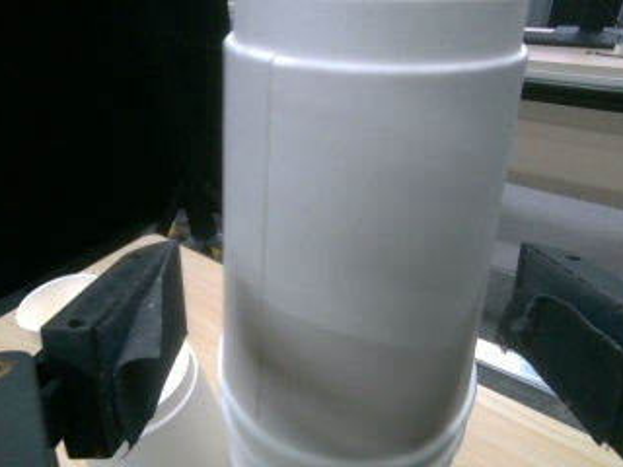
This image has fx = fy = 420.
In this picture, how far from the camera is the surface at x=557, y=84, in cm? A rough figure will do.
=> That's 91 centimetres.
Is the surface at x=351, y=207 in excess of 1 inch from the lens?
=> yes
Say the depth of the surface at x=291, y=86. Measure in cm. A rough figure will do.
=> About 7 centimetres from the camera.
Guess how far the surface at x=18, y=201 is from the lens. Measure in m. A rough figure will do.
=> Depth: 0.87 metres.
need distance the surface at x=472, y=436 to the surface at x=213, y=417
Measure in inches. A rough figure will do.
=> 12 inches or so.
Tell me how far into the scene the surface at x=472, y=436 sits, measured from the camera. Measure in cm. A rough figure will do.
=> 42 centimetres.
